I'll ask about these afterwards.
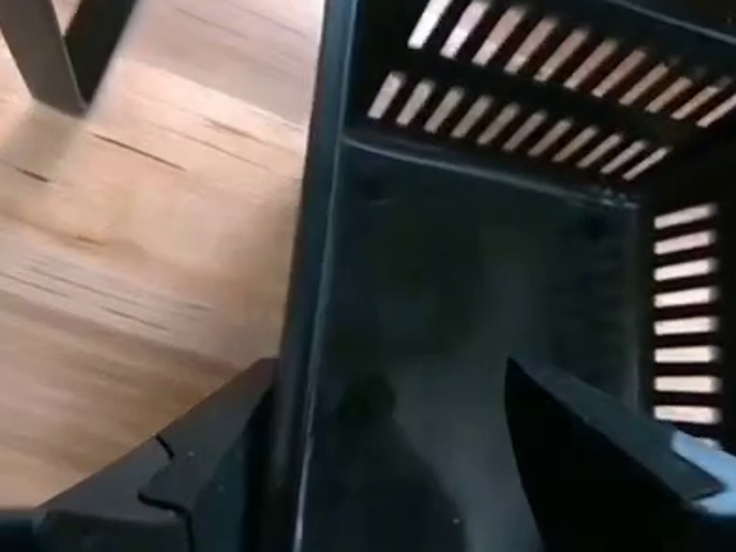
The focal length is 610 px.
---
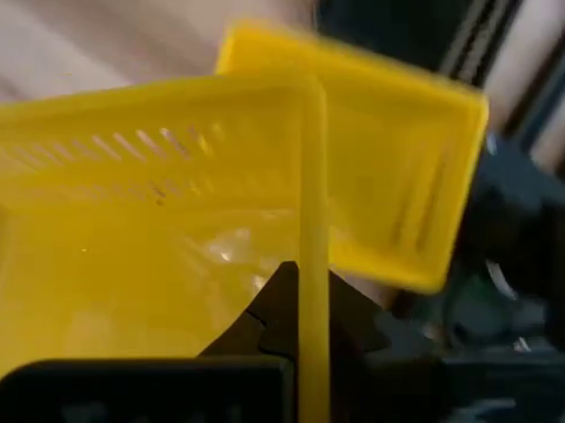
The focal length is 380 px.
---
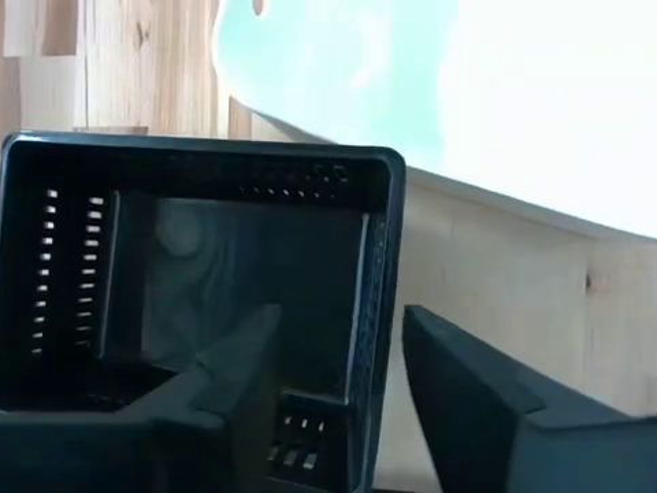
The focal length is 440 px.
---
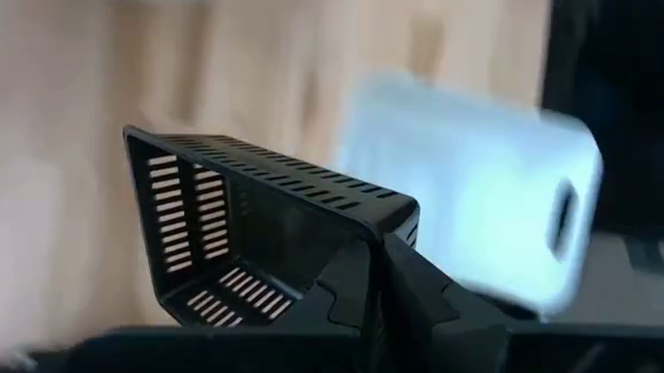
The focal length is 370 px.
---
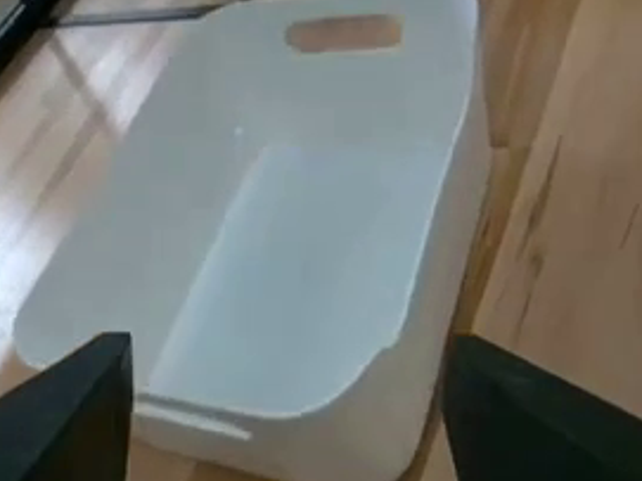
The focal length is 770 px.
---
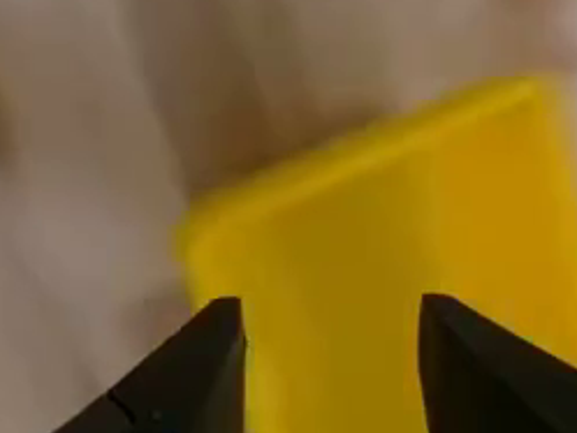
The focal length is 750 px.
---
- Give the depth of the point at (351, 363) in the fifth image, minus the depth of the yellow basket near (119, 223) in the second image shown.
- 15.1 cm.
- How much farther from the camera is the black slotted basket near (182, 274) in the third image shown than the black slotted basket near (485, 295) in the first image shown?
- 7.2 cm.
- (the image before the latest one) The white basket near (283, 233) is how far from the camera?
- 37.3 cm.
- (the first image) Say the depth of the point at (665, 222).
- 15.2 cm.
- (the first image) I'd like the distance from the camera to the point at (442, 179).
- 14.4 cm.
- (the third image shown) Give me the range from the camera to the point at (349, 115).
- 23.0 cm.
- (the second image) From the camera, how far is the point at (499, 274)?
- 22.7 cm.
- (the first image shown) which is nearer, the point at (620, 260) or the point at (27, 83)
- The point at (27, 83).
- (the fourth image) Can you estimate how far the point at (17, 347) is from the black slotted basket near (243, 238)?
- 27.2 cm.
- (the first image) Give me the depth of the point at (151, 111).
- 13.5 cm.
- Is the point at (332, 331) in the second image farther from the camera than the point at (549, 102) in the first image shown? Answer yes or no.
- No.
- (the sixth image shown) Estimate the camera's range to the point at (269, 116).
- 26.1 cm.
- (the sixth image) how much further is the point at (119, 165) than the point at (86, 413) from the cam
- 17.9 cm.
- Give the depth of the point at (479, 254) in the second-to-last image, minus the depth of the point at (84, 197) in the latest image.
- 8.4 cm.
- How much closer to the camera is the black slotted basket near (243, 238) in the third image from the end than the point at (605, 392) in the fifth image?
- 8.9 cm.
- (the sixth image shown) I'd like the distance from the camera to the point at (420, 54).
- 27.3 cm.
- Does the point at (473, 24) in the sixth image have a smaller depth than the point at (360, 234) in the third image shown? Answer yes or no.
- No.
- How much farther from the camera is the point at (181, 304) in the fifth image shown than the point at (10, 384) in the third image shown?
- 19.0 cm.
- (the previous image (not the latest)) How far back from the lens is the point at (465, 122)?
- 30.1 cm.
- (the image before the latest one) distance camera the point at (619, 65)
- 37.6 cm.
